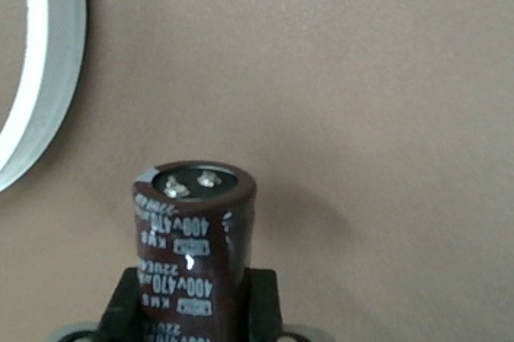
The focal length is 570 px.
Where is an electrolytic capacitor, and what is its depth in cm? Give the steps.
Location: (192, 284)
Edge pixels: (140, 293), (245, 293)
Apparent span = 245 - 140 = 105 px
Actual span: about 2.5 cm
Depth = focal length * actual span / apparent span = 570 * 2.5 / 105 = 13.6 cm
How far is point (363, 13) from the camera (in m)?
0.175
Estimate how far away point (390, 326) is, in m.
0.184
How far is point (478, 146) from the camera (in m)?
0.170
